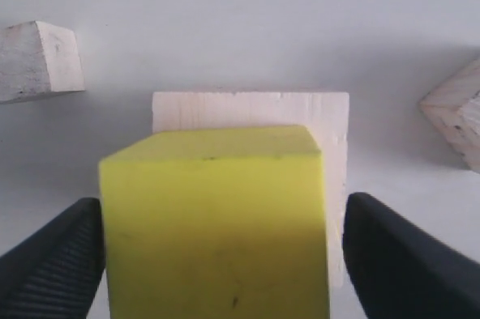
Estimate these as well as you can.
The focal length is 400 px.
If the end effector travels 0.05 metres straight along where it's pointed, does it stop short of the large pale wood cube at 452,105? yes
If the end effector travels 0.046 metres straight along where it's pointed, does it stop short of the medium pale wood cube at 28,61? yes
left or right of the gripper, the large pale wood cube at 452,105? right
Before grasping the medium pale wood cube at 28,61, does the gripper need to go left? yes
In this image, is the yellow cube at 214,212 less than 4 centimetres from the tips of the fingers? yes
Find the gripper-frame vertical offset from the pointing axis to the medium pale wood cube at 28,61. up 0.025 metres
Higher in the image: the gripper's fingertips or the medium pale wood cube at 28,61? the medium pale wood cube at 28,61
